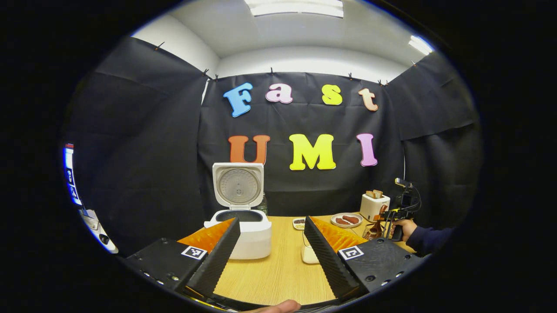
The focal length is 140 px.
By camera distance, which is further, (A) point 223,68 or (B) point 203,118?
(A) point 223,68

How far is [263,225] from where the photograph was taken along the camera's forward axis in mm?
383

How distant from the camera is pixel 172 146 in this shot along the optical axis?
2.314 ft

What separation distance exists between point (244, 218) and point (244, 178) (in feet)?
0.673

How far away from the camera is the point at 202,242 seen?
79 millimetres

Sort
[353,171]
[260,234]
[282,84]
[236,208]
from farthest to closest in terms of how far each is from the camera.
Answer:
[282,84] → [353,171] → [236,208] → [260,234]

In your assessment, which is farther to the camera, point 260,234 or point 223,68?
point 223,68

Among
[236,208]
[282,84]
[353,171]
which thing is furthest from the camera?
[282,84]

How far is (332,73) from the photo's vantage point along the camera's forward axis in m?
1.014

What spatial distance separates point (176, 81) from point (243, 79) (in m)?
0.595

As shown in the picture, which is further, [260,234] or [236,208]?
[236,208]

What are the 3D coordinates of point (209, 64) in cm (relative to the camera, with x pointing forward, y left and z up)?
(100.5, 73.9, 114.7)

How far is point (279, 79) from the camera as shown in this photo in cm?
102.4

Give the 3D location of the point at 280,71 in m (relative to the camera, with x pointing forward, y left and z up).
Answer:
(1.044, -0.015, 0.919)

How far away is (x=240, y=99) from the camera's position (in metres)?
1.008

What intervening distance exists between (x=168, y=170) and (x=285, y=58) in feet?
5.054

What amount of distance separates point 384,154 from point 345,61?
1.161 metres

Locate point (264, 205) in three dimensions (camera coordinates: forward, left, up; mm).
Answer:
(740, 79, -299)

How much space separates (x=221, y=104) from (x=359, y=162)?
1.199 metres

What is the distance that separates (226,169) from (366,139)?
971 millimetres

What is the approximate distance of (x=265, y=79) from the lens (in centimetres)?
102.3

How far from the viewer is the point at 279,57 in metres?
1.092

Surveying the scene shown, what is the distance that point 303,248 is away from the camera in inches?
16.94
